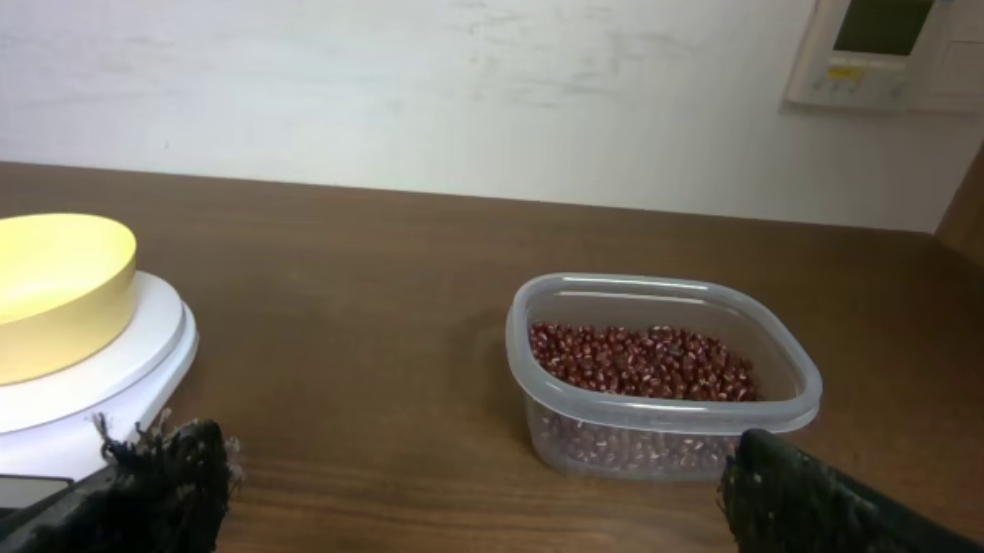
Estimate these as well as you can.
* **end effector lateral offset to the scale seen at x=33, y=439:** 8.9 inches left.
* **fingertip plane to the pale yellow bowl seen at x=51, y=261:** 9.0 inches.
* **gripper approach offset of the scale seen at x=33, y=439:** 5.0 inches.
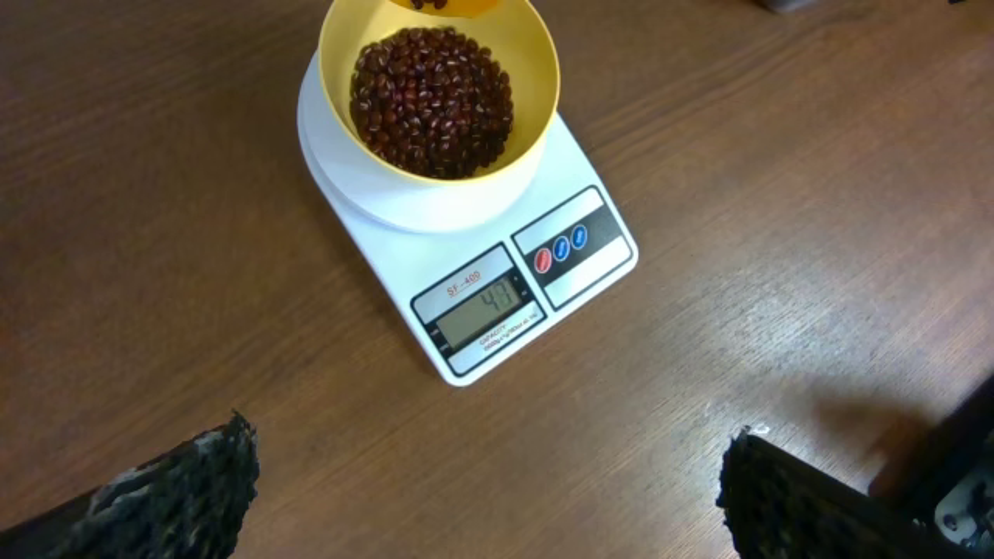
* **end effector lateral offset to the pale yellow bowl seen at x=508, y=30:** 0.2 inches right.
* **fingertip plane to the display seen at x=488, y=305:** 7.8 inches.
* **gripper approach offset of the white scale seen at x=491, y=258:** 8.3 inches.
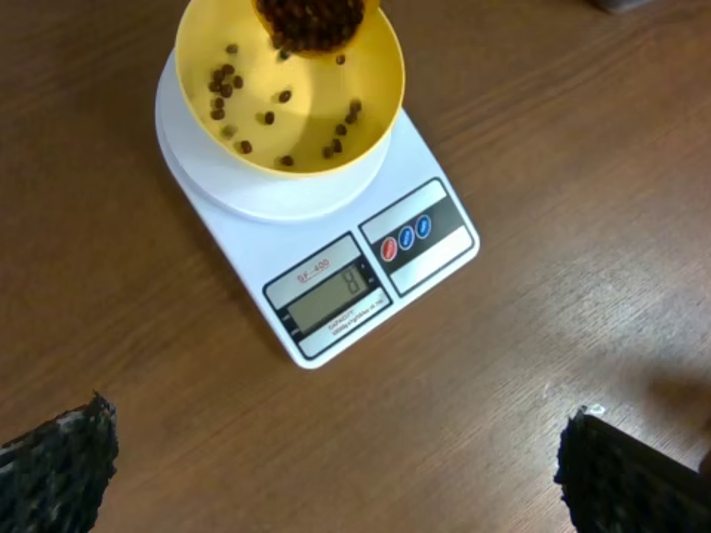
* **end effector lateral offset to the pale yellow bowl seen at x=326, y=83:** 0.5 inches left.
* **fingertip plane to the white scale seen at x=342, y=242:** 8.4 inches.
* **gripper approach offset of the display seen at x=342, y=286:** 8.0 inches.
